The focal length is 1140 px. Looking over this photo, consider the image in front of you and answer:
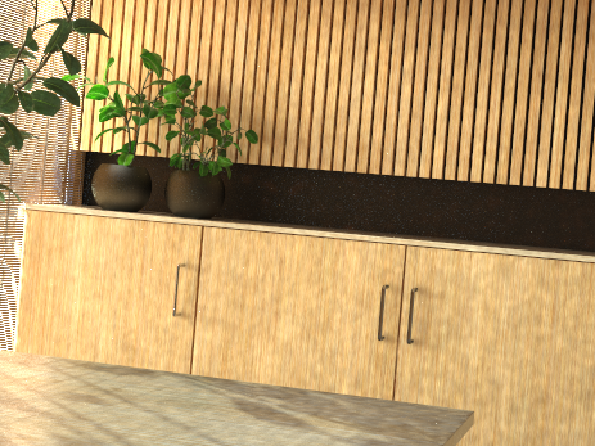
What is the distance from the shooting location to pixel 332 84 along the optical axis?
7.20 metres

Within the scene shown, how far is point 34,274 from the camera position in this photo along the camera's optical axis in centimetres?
714

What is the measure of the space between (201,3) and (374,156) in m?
1.54

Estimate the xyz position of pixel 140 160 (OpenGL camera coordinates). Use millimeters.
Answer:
(-1061, 429, -7808)

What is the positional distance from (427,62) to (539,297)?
1725 mm

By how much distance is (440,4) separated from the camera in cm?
699

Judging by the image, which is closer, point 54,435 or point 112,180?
point 54,435

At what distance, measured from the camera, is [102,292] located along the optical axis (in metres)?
7.00

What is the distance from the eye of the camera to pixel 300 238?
662 cm

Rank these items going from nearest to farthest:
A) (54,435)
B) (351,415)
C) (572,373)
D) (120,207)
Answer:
1. (54,435)
2. (351,415)
3. (572,373)
4. (120,207)

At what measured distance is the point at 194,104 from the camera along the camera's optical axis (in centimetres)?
750

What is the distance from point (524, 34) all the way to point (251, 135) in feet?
5.96

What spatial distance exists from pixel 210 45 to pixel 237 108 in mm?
458

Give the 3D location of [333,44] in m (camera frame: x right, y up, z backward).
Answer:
(0.23, 1.13, -7.19)

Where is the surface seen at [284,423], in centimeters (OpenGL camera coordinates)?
(-3, -48, -274)

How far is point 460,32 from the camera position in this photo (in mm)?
6952

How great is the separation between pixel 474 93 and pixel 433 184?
65 centimetres

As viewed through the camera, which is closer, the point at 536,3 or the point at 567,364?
the point at 567,364

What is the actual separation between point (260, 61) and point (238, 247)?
1.33m

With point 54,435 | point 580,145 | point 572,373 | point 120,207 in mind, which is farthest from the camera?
point 120,207

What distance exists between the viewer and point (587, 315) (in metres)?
6.14

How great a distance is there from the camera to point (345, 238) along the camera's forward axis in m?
6.53
